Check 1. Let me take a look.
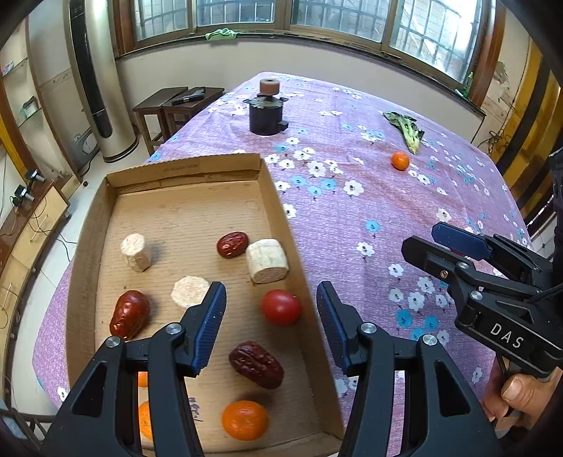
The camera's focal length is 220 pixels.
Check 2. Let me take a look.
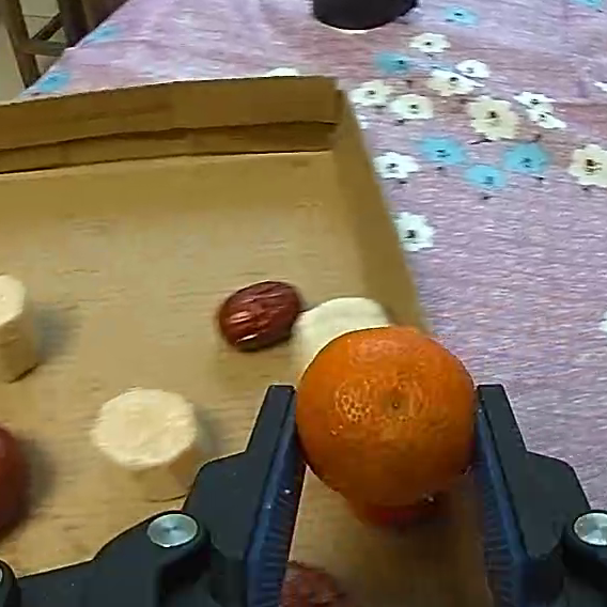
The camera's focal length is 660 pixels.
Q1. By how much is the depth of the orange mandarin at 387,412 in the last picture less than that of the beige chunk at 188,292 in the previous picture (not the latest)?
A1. 5.4 centimeters

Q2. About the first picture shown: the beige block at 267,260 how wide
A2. 3.3 centimeters

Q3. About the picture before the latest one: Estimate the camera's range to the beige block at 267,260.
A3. 17.5 centimeters

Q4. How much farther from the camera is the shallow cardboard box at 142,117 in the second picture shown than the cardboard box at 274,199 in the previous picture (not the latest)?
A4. 5.3 centimeters

